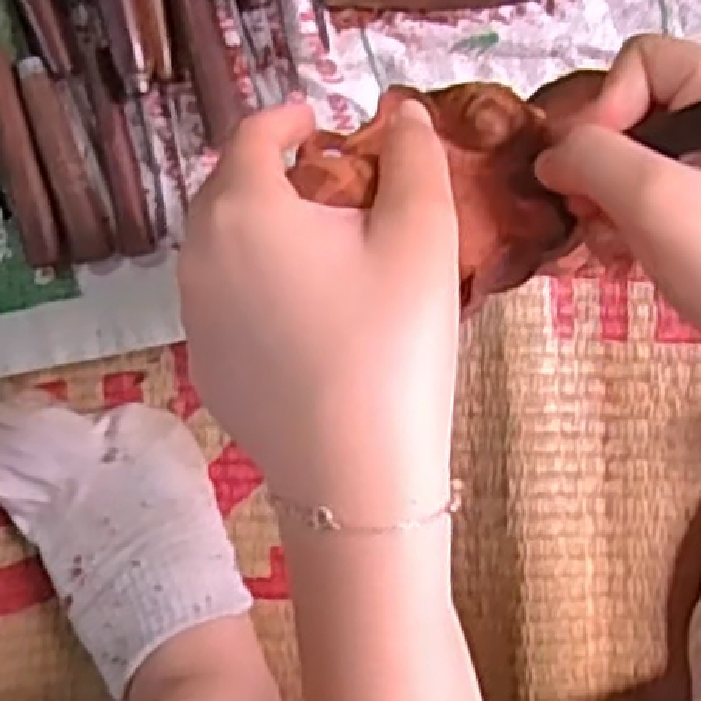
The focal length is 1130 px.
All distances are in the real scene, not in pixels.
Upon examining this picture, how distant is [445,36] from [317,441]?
1.070 feet

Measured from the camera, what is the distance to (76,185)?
0.579 m

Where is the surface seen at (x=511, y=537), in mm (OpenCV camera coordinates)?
(78, 90, 551)

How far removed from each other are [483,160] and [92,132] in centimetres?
28.0

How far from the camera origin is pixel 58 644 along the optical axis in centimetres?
61.1

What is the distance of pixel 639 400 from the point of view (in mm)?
559

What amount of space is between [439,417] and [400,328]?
0.086 ft

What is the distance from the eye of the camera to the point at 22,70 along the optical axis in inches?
22.62

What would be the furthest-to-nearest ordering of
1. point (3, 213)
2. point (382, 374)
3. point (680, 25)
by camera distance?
1. point (3, 213)
2. point (680, 25)
3. point (382, 374)

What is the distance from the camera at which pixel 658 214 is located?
0.318 m

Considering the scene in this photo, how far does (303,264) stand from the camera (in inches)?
11.70

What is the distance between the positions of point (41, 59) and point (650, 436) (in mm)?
364

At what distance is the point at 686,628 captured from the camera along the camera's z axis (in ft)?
1.837

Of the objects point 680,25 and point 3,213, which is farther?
point 3,213

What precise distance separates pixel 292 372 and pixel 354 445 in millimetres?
25

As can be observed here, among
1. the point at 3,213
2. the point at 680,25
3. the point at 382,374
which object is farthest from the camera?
the point at 3,213

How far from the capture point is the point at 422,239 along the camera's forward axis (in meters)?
0.300

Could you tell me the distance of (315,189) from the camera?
0.319 meters

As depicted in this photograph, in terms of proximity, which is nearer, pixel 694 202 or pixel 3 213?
pixel 694 202

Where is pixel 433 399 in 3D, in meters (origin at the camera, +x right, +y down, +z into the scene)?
(0.022, 0.013, 0.296)

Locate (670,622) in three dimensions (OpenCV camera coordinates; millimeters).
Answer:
(158, 134, 563)

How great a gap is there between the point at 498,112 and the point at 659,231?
7.7 cm
